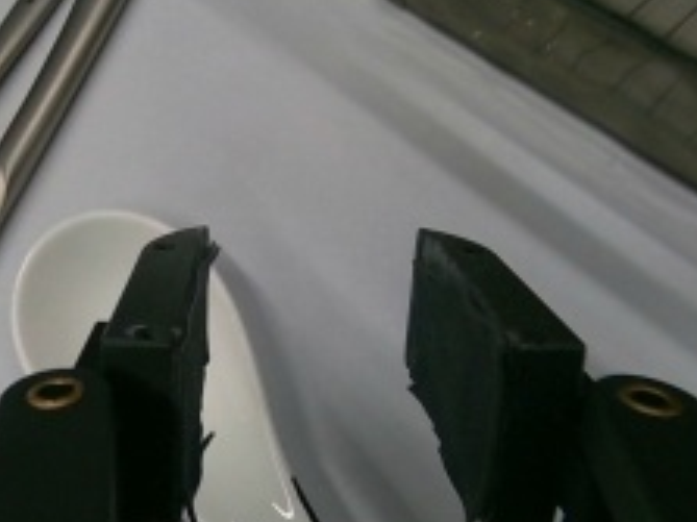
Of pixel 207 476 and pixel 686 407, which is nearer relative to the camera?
pixel 686 407

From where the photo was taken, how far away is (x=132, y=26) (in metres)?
0.184

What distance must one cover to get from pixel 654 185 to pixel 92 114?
0.445ft

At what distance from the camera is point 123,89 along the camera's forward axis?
0.174m

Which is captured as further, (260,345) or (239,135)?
(239,135)

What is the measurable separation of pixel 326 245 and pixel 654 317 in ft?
0.218

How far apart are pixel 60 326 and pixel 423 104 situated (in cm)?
9.9

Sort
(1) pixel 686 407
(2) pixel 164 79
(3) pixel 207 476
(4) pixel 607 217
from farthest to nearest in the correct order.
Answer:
(2) pixel 164 79 → (4) pixel 607 217 → (3) pixel 207 476 → (1) pixel 686 407

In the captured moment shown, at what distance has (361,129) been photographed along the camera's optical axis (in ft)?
0.544

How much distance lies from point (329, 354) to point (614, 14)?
0.087m

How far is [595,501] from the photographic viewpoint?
71mm

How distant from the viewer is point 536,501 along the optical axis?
0.255ft

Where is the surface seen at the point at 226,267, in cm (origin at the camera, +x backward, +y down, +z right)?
(-15.1, 0.1, -2.8)

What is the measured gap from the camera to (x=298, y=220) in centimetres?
15.5

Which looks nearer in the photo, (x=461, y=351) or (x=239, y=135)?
(x=461, y=351)

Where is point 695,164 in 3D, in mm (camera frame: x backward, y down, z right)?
(-149, -20, 69)

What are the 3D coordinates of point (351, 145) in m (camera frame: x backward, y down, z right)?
(-0.164, -0.028, 0.000)

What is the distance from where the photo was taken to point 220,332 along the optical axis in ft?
0.465

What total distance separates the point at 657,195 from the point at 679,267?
0.68 inches

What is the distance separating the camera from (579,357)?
0.072 m

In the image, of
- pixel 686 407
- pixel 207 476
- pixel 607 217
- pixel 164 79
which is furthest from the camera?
pixel 164 79

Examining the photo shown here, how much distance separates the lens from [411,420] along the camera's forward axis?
0.445 ft

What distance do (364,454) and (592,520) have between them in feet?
0.218
